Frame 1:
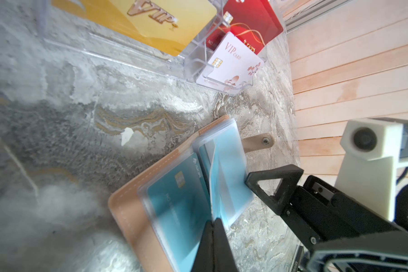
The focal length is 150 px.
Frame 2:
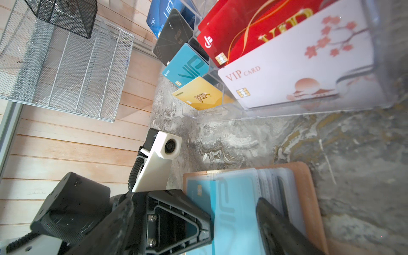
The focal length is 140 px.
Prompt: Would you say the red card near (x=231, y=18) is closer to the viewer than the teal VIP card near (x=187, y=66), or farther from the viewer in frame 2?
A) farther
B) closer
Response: B

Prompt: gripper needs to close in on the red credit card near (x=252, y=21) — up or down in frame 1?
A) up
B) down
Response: A

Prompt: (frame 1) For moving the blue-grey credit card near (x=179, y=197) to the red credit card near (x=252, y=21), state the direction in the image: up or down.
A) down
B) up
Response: B

